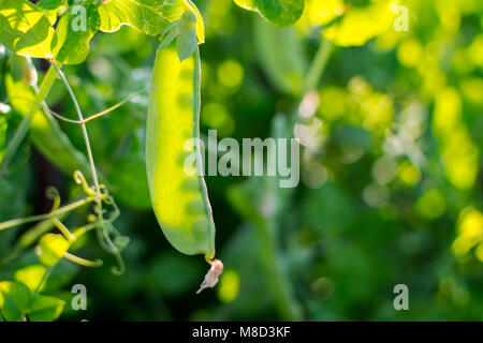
Identify the one closer to the camera: the surface at (356, 15) or the pea pod tip.
the pea pod tip
What's nearer the camera in this picture, the surface at (156, 158) or the surface at (321, 12)?
the surface at (156, 158)
Given the green pea pod at pixel (172, 153) and the surface at (280, 284), return the one farther from the camera.
the surface at (280, 284)
The pea pod tip at pixel (211, 274) and the surface at (280, 284): distance? Round it.
6in
Any idea how far the surface at (356, 15) is from the green pea pod at pixel (172, 153)? Round it.
6in
